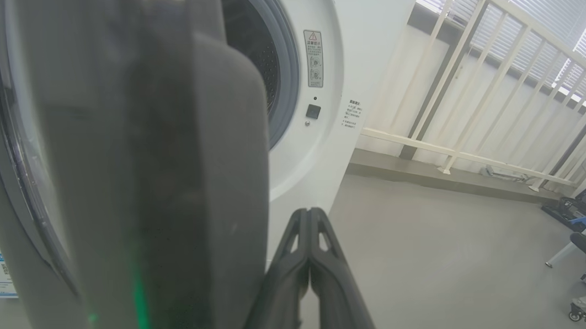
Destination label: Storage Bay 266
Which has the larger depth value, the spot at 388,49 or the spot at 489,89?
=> The spot at 489,89.
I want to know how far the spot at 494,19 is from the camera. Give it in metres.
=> 1.16 meters.
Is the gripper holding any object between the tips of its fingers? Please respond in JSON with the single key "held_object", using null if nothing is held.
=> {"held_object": null}
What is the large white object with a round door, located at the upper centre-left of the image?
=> It appears to be a front-loading washing machine.
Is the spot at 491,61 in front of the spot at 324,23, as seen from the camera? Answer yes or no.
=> No.
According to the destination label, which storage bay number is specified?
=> The label specifies storage bay number 266.
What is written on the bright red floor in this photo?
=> The floor is grey, not red.
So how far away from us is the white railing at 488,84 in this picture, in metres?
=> 1.34 meters.
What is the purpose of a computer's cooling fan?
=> A cooling fan moves air through the computer to carry heat away from its components.
